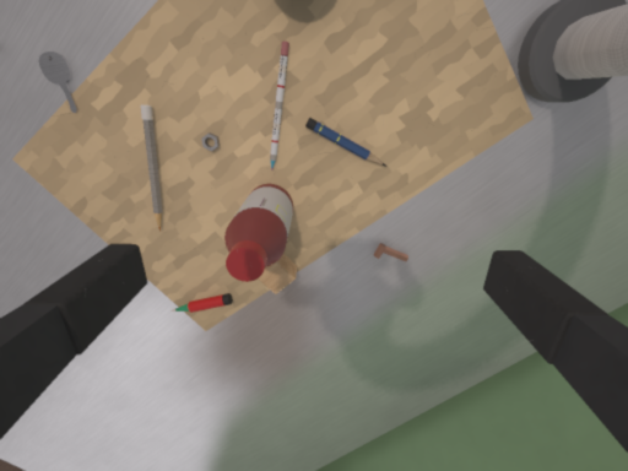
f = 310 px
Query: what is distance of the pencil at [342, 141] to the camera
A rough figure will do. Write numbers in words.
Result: Thirty-two centimetres
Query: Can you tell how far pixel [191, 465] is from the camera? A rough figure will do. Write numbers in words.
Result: Fifty-eight centimetres
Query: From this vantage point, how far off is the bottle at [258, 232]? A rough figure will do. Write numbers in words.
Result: Twenty-five centimetres
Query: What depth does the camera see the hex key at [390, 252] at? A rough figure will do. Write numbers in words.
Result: Thirty-eight centimetres
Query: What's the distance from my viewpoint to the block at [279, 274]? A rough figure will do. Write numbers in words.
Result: Thirty-six centimetres
